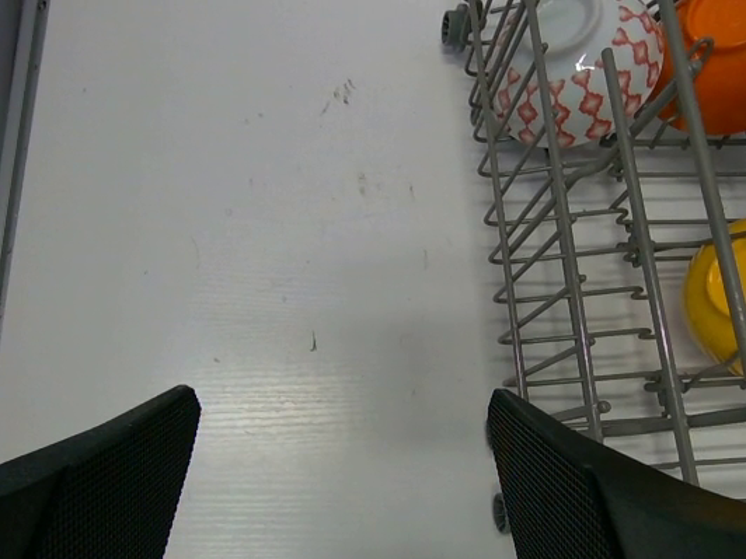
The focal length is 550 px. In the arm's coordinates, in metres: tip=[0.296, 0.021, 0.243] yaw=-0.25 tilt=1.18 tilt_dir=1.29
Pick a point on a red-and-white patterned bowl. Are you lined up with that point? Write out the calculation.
Red-and-white patterned bowl: at (581, 25)
Going straight down, the gripper lands at: (330, 461)
Offset right in the image ≈ 0.147 m
Offset up in the image ≈ 0.255 m
Image right, in the arm's axes = (cos(yaw), sin(yaw)) = (cos(-0.25), sin(-0.25)) = (0.969, -0.247)
Image up, in the arm's axes = (-sin(yaw), cos(yaw)) = (0.247, 0.969)
Move = offset right × image right + offset up × image up = 0.147 × (0.969, -0.247) + 0.255 × (0.247, 0.969) = (0.205, 0.211) m
Goal = tip + move = (0.296, 0.021) + (0.205, 0.211) = (0.501, 0.232) m
Length of the move = √(0.205² + 0.211²) = 0.294 m
Lined up (within 0.02 m)? 0.294 ≥ 0.02, so no
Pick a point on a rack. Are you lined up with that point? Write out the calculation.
Rack: at (599, 226)
Going straight down, the gripper lands at: (330, 461)
Offset right in the image ≈ 0.207 m
Offset up in the image ≈ 0.182 m
Image right, in the arm's axes = (cos(yaw), sin(yaw)) = (cos(-0.25), sin(-0.25)) = (0.969, -0.247)
Image up, in the arm's axes = (-sin(yaw), cos(yaw)) = (0.247, 0.969)
Move = offset right × image right + offset up × image up = 0.207 × (0.969, -0.247) + 0.182 × (0.247, 0.969) = (0.246, 0.125) m
Goal = tip + move = (0.296, 0.021) + (0.246, 0.125) = (0.542, 0.146) m
Length of the move = √(0.246² + 0.125²) = 0.276 m
Lined up (within 0.02 m)? 0.276 ≥ 0.02, so no
